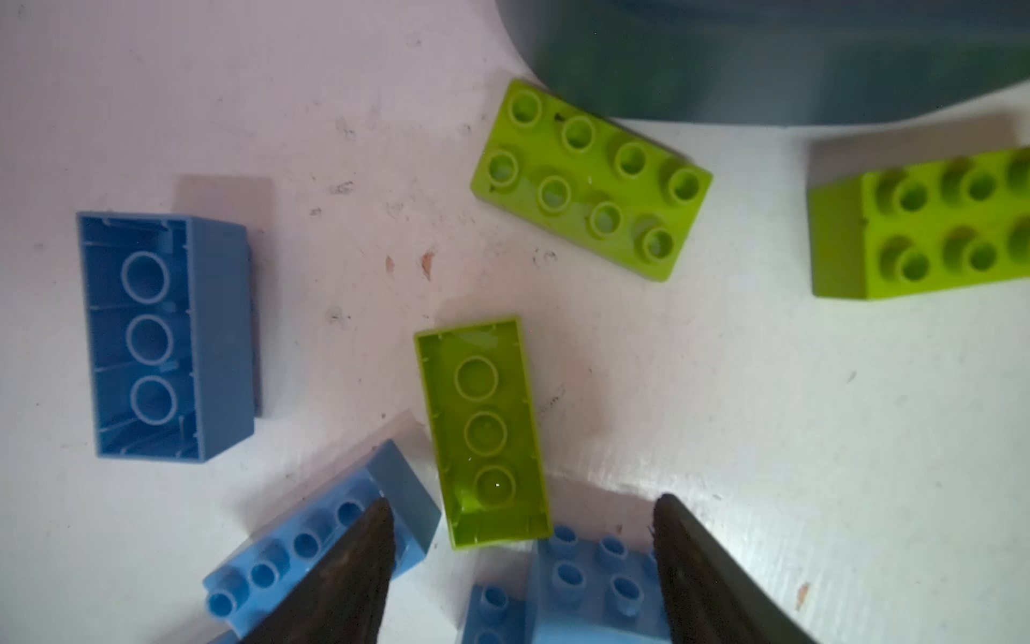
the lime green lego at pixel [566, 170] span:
0.062 metres
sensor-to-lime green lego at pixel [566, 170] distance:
0.103 metres
